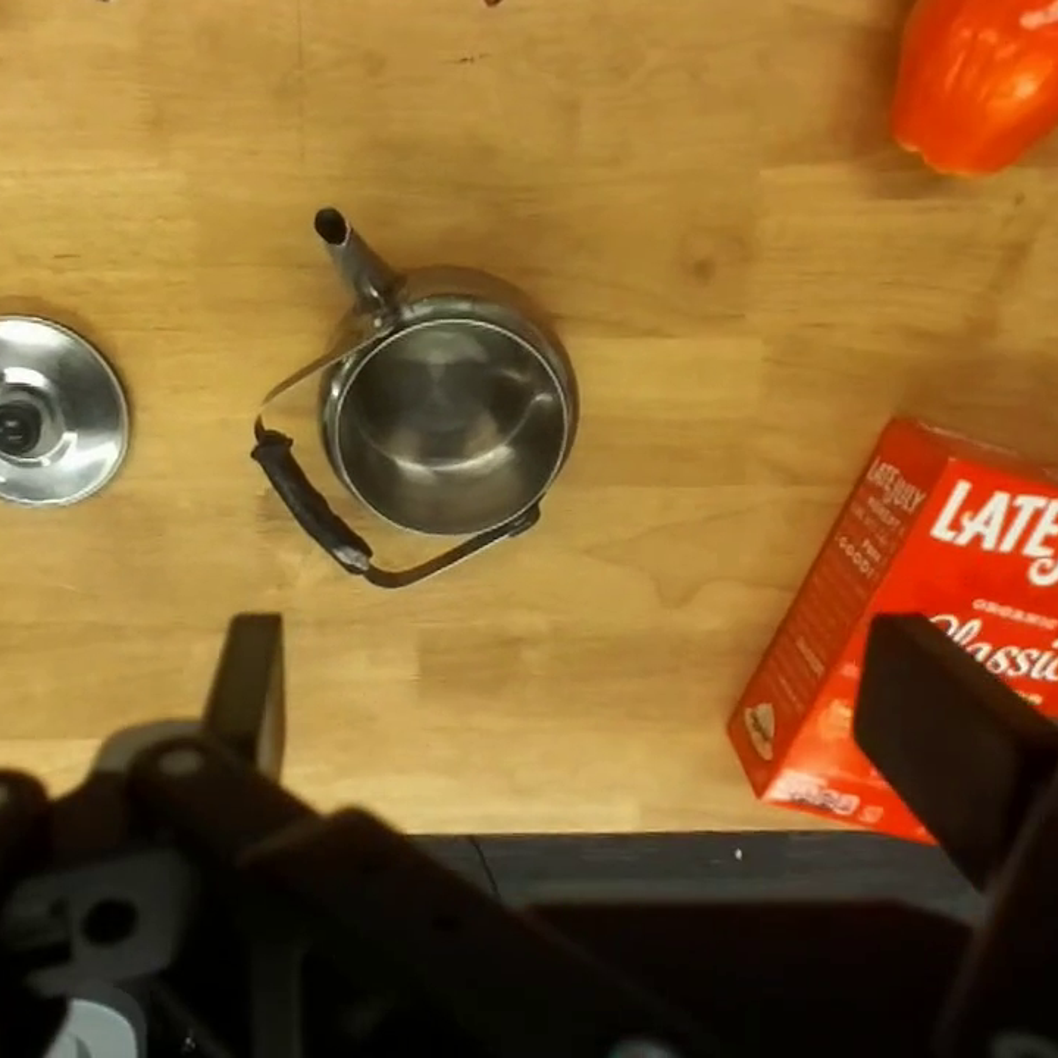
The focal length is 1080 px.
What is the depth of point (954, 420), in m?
0.53
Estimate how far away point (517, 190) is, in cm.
47.8
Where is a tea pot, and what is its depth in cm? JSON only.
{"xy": [457, 428], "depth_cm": 52.4}
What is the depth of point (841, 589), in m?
0.53
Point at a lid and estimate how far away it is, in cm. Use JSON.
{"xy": [68, 388], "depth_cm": 50.2}
